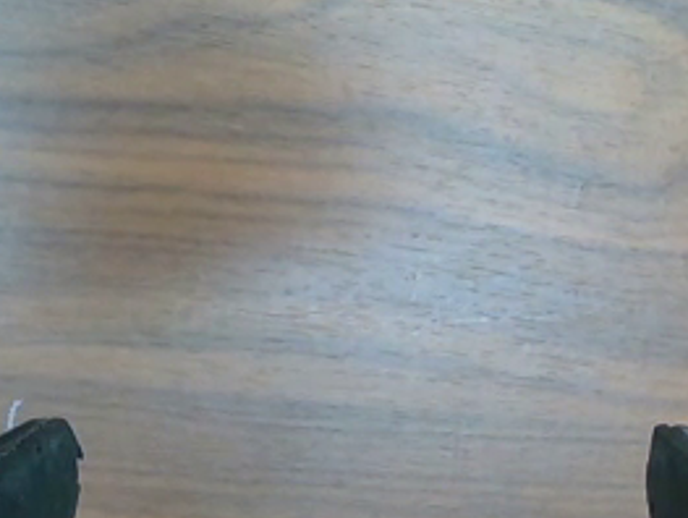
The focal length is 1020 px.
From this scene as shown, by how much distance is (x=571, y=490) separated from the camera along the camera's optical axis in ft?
0.926

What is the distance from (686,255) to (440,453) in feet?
0.280

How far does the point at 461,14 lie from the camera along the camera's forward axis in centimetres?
24.5

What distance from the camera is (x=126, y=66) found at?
0.770 feet

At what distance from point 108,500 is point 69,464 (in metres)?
0.118

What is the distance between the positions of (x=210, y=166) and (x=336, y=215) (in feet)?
0.106

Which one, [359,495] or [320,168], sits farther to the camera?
[359,495]

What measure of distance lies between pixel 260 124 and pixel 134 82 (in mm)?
30

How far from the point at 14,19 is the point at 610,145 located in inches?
5.73

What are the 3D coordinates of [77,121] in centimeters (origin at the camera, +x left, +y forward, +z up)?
(6.0, 23.6, 3.1)

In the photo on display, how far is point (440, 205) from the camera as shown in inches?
10.05

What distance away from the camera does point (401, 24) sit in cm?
24.3

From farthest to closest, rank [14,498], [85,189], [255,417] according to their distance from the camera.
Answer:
[255,417]
[85,189]
[14,498]

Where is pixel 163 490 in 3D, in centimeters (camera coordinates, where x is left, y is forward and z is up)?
(4.5, 26.1, -5.9)

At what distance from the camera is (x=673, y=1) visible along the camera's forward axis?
0.253m

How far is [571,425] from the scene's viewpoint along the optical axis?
0.909 ft

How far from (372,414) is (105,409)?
6.7 centimetres

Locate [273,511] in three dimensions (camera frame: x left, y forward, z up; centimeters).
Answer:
(1.8, 26.8, -6.6)

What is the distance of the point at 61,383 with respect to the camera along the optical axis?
0.250m

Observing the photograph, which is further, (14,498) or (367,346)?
(367,346)

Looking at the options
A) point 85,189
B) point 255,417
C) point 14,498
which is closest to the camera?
point 14,498

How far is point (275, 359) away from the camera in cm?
25.8
